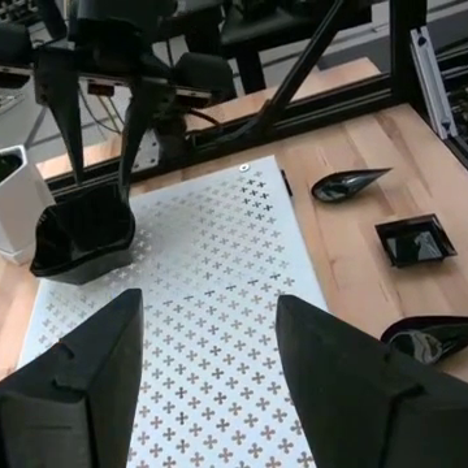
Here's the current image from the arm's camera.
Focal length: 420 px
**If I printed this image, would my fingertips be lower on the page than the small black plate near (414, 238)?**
Yes.

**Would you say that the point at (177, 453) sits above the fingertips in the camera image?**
No.

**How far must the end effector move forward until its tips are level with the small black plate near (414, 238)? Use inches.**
12.4 inches ahead.

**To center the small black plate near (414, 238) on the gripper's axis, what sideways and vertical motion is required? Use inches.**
You'd move 9.4 inches to the right and 3.7 inches down.

